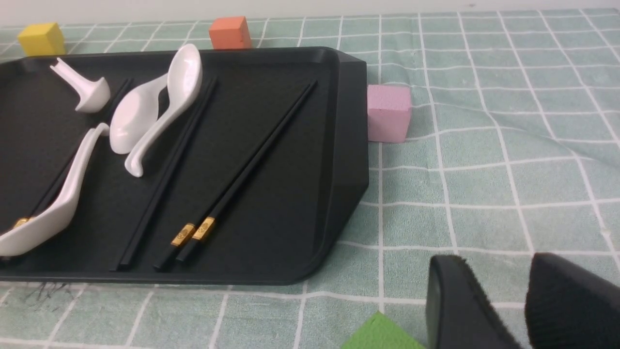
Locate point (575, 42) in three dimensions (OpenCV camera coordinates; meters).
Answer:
(0.278, -0.152, 0.479)

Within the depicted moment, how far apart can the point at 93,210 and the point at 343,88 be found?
23.5 cm

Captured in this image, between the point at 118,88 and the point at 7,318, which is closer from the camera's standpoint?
the point at 7,318

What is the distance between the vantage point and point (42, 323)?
0.932 feet

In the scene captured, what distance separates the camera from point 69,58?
21.03 inches

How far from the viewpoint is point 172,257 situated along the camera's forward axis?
0.31 m

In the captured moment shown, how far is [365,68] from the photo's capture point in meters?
0.43

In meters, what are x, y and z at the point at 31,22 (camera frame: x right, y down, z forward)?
(-0.437, -0.243, 0.666)

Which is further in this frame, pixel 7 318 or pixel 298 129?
pixel 298 129

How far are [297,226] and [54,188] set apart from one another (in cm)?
21.8

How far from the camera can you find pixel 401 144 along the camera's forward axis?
0.38 metres

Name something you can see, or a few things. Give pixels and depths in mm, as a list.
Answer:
- green block (382,334): 227 mm
- tray (300,184): 350 mm

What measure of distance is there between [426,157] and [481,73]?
6.01 inches

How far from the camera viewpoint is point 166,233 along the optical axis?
0.33 meters

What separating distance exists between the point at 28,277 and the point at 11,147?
8.21 inches

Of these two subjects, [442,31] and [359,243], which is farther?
[442,31]

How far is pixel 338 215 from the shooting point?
0.944 feet

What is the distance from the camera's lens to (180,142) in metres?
0.41
